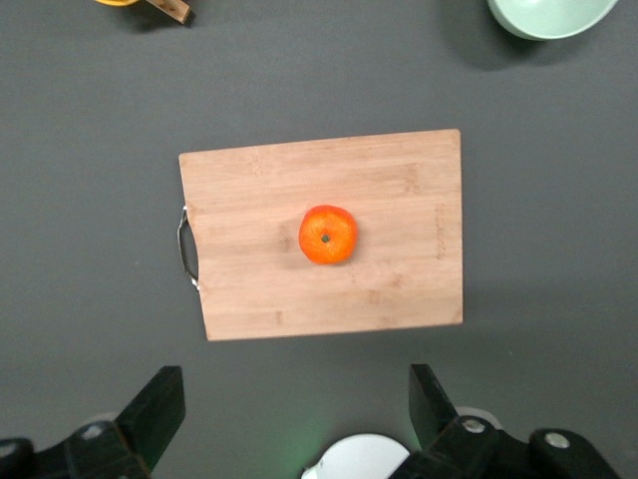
in-plane offset from the gripper's centerline to the orange at (x=328, y=235): right by 1.7 centimetres, up by 4.9 centimetres
axial distance tip to the orange at (x=328, y=235): 25.6 centimetres
